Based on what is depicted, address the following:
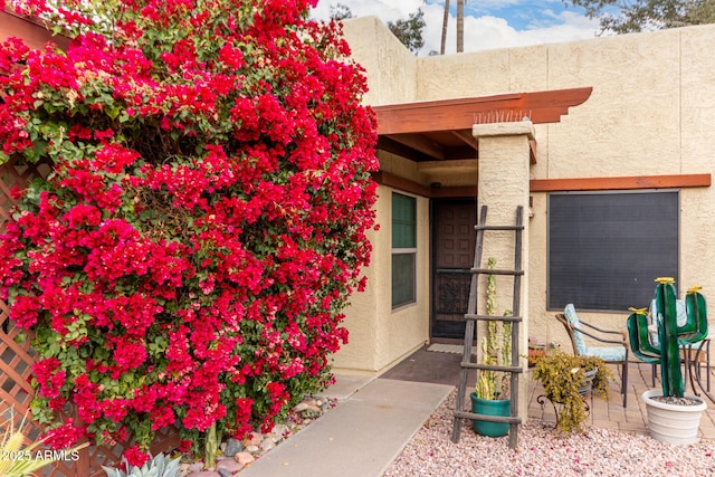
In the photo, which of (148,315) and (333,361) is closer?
(148,315)

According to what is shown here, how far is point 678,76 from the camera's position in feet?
20.9

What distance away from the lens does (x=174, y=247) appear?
2961mm

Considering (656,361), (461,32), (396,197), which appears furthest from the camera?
(461,32)

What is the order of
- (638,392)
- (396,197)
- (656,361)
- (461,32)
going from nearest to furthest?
(656,361)
(638,392)
(396,197)
(461,32)

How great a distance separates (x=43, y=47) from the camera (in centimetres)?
318

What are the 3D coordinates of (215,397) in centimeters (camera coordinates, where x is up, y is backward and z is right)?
(-100, -325, -90)

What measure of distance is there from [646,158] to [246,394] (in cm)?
564

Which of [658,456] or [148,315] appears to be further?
[658,456]

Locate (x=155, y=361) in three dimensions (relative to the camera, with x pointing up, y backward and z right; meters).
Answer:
(-0.75, -3.12, -1.23)

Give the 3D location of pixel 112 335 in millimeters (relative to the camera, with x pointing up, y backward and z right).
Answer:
(-554, -2930, -1398)

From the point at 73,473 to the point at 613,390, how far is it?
4.99 m

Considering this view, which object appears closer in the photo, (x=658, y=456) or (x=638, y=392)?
(x=658, y=456)

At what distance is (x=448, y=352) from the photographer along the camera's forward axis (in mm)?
7156

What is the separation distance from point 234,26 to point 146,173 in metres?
1.25

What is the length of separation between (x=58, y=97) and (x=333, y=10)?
14.8 m

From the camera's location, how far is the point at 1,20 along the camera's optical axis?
2951mm

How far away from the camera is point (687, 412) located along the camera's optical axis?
3.91m

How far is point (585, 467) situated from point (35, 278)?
376 cm

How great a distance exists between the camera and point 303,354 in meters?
4.24

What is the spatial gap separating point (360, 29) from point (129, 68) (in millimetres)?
3607

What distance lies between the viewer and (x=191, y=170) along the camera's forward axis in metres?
3.04

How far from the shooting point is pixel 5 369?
9.21 feet
